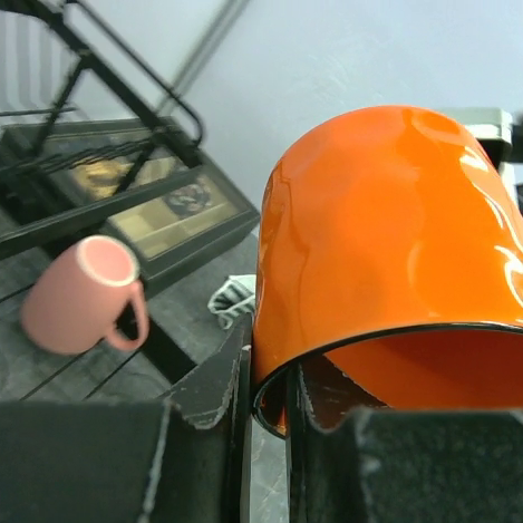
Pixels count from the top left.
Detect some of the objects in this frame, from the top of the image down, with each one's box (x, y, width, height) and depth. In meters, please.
picture frame: [0, 119, 259, 177], 0.588 m
pink mug: [21, 235, 128, 120], 0.386 m
white striped cloth: [207, 274, 49, 56], 0.607 m

